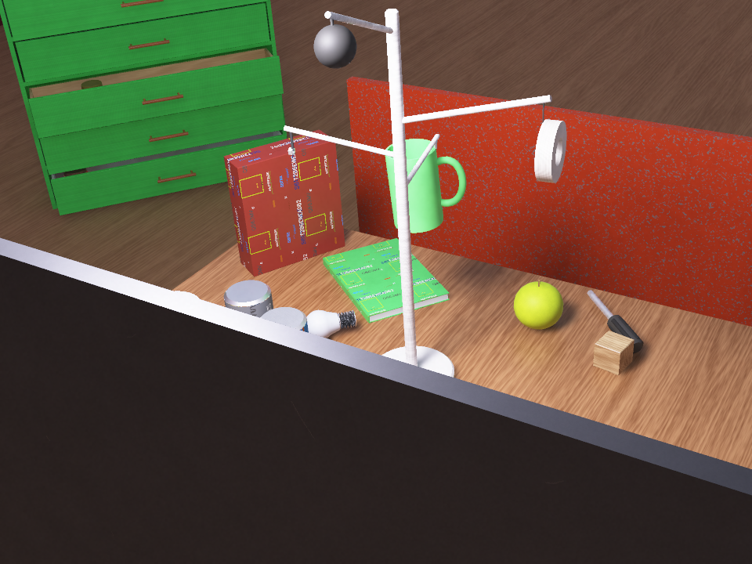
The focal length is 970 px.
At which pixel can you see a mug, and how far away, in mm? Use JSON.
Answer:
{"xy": [424, 186], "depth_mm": 1303}

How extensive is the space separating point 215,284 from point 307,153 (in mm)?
266

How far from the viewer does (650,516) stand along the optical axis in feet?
1.840

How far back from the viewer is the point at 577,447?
56.5 centimetres

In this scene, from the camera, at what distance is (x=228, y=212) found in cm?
323.2

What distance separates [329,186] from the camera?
5.306ft

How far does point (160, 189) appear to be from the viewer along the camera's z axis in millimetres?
3335

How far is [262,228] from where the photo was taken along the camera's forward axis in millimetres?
1587

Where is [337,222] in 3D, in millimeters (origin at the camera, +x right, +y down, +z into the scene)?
(-66, -102, 1657)

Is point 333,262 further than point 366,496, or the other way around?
point 333,262

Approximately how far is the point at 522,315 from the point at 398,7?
157.51 inches

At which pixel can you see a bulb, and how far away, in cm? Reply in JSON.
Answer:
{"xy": [329, 322], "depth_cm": 143.1}

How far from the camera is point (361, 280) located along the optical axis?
1563 mm

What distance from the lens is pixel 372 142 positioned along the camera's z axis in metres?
1.971

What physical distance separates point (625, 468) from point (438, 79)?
12.296 ft

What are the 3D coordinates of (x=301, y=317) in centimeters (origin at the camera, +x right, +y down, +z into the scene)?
(-9.9, 4.7, 128.6)

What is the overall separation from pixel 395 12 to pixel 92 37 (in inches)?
89.19

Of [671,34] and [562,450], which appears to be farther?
[671,34]

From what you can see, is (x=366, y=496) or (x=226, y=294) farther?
(x=226, y=294)
